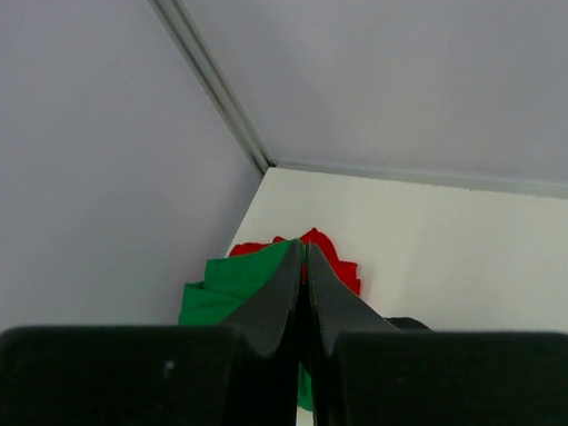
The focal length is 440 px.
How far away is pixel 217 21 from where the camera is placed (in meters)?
0.608

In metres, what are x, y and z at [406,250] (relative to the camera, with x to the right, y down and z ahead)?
(0.182, 0.056, 0.642)

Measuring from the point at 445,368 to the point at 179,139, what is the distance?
2.209 feet

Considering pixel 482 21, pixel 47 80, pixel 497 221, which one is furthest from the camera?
pixel 497 221

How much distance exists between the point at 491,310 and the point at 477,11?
363 mm

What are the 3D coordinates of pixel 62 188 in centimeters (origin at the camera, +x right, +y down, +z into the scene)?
(-25.9, -2.9, 52.5)

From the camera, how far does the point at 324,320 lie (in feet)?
0.278

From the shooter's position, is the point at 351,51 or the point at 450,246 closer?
the point at 351,51

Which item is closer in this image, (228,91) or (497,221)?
(497,221)

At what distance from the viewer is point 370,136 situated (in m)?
0.686

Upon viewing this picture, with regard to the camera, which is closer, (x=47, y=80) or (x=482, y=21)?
(x=482, y=21)

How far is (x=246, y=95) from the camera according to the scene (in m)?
0.722

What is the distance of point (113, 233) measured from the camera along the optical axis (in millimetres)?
596

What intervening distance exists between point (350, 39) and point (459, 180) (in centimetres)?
28.7

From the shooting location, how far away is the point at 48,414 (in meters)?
0.032

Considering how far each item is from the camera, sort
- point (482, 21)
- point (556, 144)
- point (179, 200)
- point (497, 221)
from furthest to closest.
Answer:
point (179, 200), point (497, 221), point (556, 144), point (482, 21)

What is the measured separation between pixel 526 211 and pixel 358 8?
1.213 feet

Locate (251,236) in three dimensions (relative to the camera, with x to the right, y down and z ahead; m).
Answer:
(-0.055, 0.040, 0.763)

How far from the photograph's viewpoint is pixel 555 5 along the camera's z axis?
40.8 cm

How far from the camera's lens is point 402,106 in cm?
60.5

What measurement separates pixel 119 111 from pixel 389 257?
426mm

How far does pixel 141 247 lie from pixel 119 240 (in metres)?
0.042

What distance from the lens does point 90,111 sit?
21.27 inches
